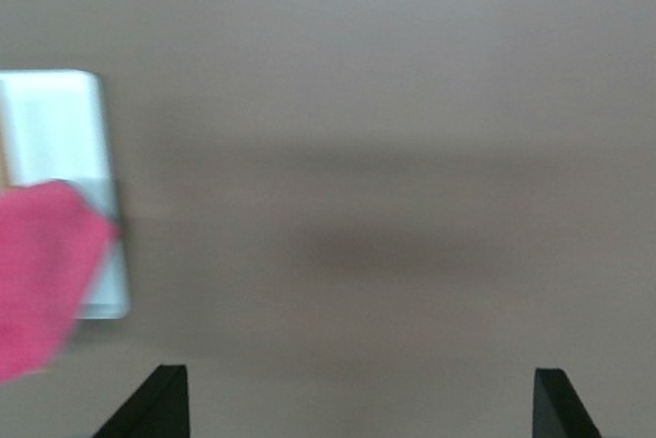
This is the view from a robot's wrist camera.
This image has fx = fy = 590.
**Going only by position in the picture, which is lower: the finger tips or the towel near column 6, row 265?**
the finger tips

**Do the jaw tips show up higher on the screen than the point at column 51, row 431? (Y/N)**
Y

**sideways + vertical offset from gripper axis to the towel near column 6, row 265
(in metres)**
0.287 to the left / 0.045 down

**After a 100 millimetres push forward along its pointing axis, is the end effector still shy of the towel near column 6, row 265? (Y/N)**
Y

